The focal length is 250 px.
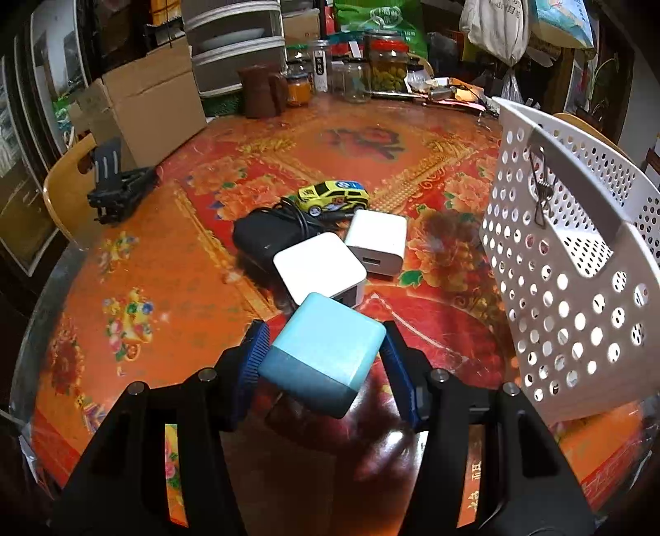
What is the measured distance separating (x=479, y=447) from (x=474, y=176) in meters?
0.30

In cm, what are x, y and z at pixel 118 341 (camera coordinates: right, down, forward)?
(-17.9, 7.2, 15.8)

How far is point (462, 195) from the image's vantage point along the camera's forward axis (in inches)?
9.78

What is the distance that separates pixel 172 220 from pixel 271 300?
0.566ft

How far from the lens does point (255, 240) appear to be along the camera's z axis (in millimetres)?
165

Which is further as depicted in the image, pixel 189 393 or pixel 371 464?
pixel 371 464

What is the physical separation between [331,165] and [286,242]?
0.573 ft

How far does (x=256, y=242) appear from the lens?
164mm

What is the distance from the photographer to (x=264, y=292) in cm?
18.6

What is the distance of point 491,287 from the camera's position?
17.1 cm

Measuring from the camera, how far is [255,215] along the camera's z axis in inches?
7.22

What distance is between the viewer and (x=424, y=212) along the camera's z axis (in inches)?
9.13

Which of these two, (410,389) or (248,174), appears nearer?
(410,389)

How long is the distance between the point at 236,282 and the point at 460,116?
0.57 meters

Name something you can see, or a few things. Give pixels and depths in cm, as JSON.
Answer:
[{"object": "black adapter", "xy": [264, 239], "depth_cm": 16.4}, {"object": "pale blue charger cube", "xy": [326, 351], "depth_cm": 9.6}, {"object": "table", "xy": [173, 264], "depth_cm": 21.1}, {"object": "yellow toy car", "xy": [332, 198], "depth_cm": 21.0}]

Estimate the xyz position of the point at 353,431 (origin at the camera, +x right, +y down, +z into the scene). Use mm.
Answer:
(17, 99, 120)

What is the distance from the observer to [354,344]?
0.10 metres

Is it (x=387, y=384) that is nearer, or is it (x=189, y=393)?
(x=189, y=393)
